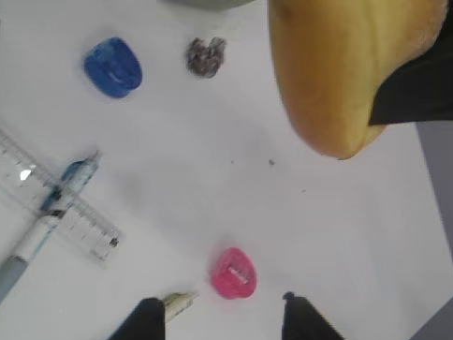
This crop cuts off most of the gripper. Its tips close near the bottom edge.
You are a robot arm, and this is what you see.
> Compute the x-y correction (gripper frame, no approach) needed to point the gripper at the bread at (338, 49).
It's 4 centimetres right and 7 centimetres up in the gripper's frame.
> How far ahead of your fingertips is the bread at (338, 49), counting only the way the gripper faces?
Something like 8 centimetres.
